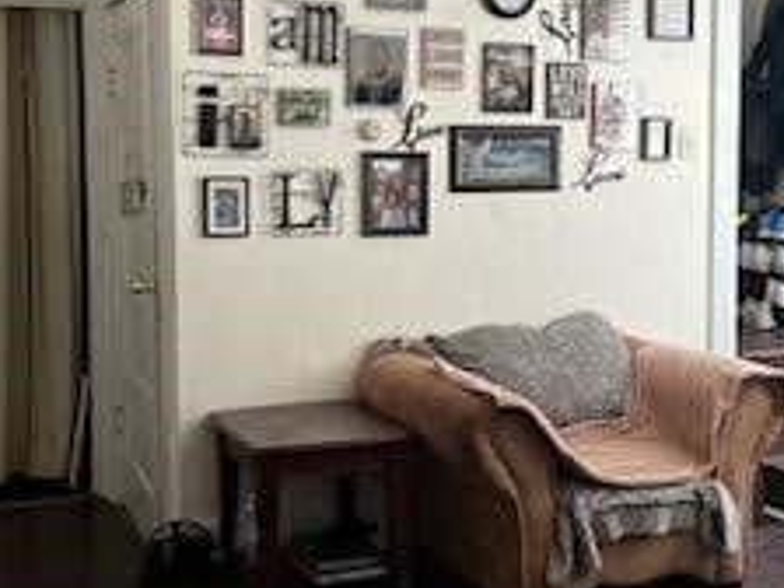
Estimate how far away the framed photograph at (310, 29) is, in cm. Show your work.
Edge pixels: (267, 33), (343, 33)
Actual size ≈ 25.0 cm
Size in the image = 343 − 267 = 76 px
Focal length ≈ 1260 px
Distance from the camera = focal length × actual size ÷ size in the image = 1260 × 25.0 ÷ 76 = 414.5 cm
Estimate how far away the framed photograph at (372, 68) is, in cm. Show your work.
Edge pixels: (376, 31), (376, 108)
Actual size ≈ 25.9 cm
Size in the image = 108 − 31 = 77 px
Distance from the camera = focal length × actual size ÷ size in the image = 1260 × 25.9 ÷ 77 = 423.8 cm
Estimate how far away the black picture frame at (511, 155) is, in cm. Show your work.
Edge pixels: (448, 159), (561, 159)
Actual size ≈ 39.9 cm
Size in the image = 561 − 448 = 113 px
Distance from the camera = focal length × actual size ÷ size in the image = 1260 × 39.9 ÷ 113 = 444.9 cm
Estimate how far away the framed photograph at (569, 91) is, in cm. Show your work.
Edge pixels: (566, 60), (566, 121)
Actual size ≈ 22.0 cm
Size in the image = 121 − 60 = 61 px
Distance from the camera = focal length × actual size ÷ size in the image = 1260 × 22.0 ÷ 61 = 454.4 cm
